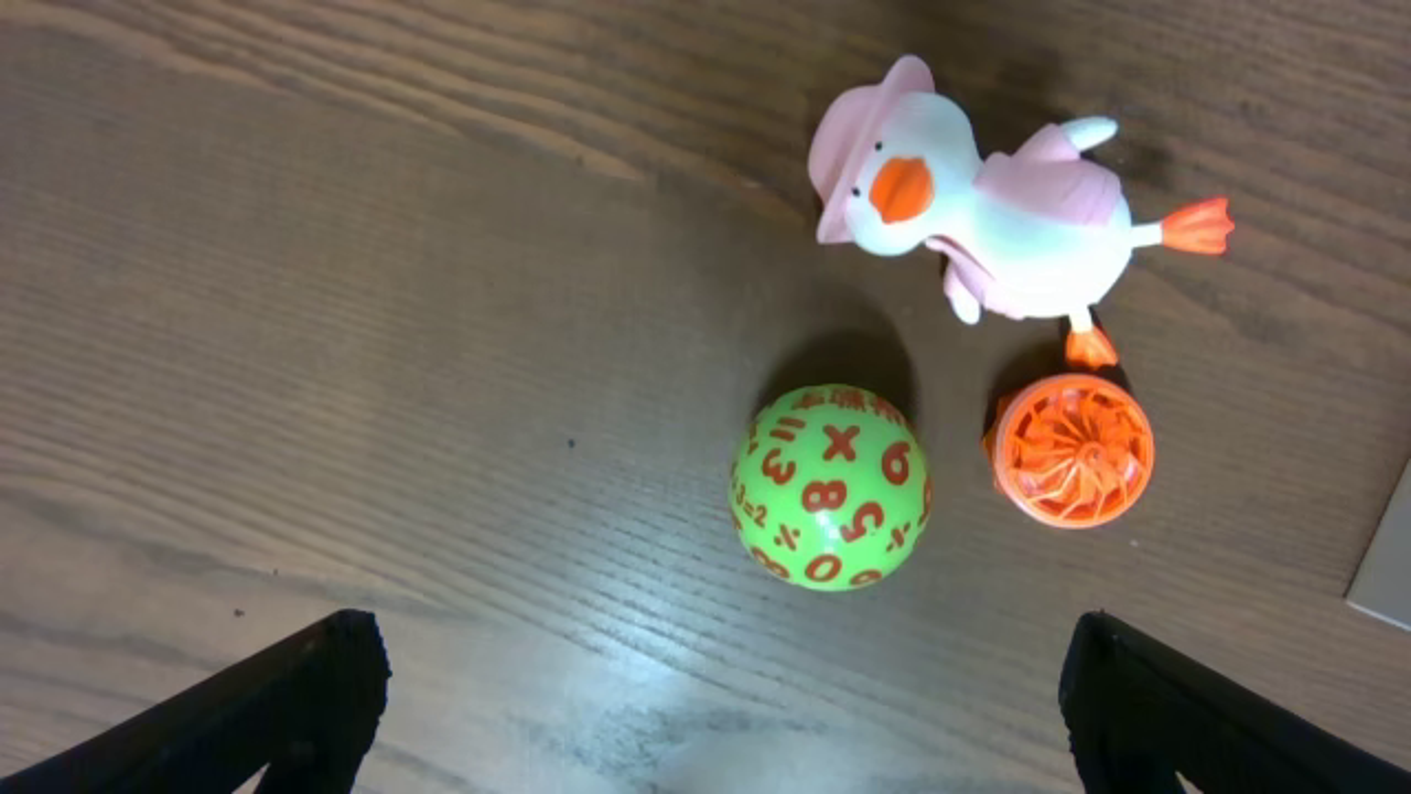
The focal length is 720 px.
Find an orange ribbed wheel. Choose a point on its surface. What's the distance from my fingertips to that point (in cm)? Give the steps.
Where the fingertips would meet: pixel (703, 651), depth ≈ 9.5 cm
Orange ribbed wheel: pixel (1074, 451), depth ≈ 23.6 cm
Ahead = object depth - fingertip depth = 23.6 - 9.5 = 14.1 cm
Right of the fingertips ≈ 12.1 cm
Down from the fingertips ≈ -1.6 cm
Distance = √(ahead² + right² + down²) = √(14.1² + 12.1² + (-1.6)²) = 18.6 cm
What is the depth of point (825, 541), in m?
0.21
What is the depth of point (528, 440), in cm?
28.0
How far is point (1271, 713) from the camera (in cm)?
6.7
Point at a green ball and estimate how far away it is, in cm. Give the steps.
Pixel: (830, 477)
Edge pixels: (831, 387), (831, 589)
Span in the image = 589 - 387 = 202 px
Actual span ≈ 6.2 cm
Depth = focal length × actual span / span in the image = 720 × 6.2 / 202 = 22.1 cm
